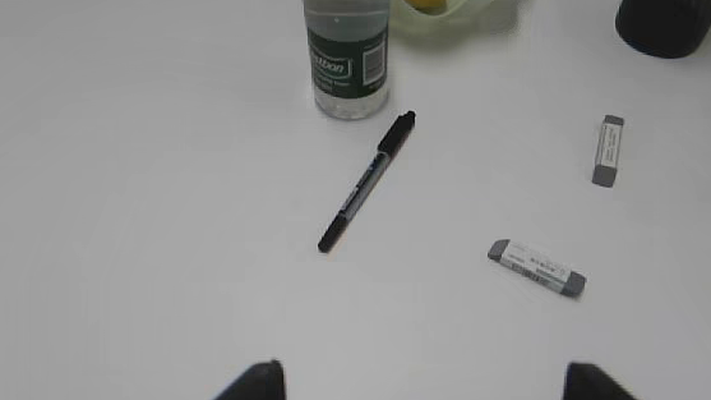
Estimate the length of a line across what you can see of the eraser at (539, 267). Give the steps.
Real span ≈ 6.5 cm
Endpoints: (493, 245), (582, 289)
Span in pixels = √((582 − 493)² + (289 − 245)²) = 99 px
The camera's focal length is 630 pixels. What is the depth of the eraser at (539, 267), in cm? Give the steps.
Depth = focal length × real span ÷ span in pixels = 630 × 6.5 ÷ 99 = 41.4 cm
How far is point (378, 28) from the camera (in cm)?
42.7
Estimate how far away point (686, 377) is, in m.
0.39
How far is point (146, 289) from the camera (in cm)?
39.9
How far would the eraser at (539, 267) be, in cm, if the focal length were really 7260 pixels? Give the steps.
Depth = focal length × real span ÷ span in pixels = 7260 × 6.5 ÷ 99 = 476.7 cm
